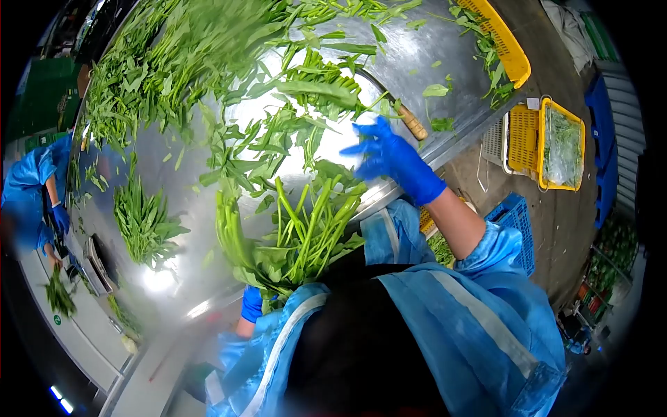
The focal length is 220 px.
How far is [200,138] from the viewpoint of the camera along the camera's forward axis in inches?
17.23

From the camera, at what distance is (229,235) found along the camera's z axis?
22.9 cm

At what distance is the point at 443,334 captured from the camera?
140 millimetres

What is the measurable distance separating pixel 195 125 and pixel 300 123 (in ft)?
0.91

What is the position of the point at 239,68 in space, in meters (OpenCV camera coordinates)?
(-0.196, -0.304, 0.384)

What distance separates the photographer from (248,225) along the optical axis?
0.51 m

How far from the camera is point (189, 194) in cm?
48.9

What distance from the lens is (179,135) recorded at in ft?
1.43

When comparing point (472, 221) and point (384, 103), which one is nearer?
point (472, 221)

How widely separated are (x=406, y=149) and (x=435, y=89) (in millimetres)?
255

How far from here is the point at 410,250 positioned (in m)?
0.35

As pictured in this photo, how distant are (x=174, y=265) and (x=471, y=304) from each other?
784 millimetres

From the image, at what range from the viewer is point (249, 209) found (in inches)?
19.24

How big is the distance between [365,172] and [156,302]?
0.98 meters

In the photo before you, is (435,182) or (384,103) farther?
(384,103)

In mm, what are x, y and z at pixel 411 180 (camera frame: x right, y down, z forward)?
(117, -32, 277)

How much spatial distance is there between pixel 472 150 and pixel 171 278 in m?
1.79

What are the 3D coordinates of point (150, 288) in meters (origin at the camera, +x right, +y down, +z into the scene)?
(-0.767, 0.368, 0.639)

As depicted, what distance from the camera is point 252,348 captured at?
0.774 feet

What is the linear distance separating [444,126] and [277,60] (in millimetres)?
394
